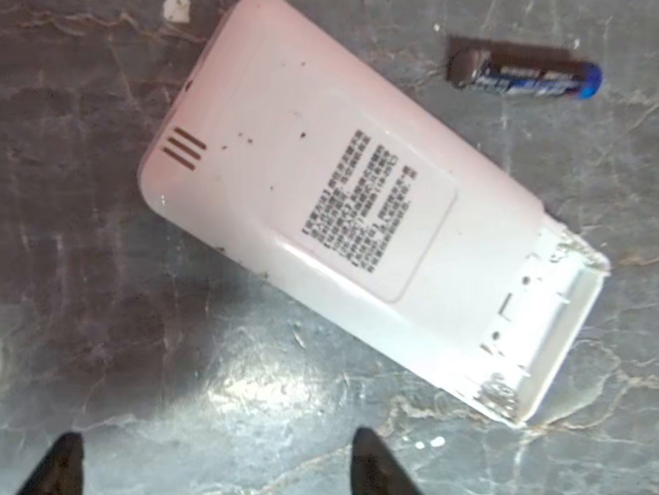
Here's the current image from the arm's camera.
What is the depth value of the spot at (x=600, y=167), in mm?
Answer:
174 mm.
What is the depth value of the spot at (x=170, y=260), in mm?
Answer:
121 mm.
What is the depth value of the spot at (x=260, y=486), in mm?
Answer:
145 mm.
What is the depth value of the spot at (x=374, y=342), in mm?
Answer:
134 mm.
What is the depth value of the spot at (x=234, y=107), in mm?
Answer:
105 mm.
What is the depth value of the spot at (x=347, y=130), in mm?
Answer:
117 mm.
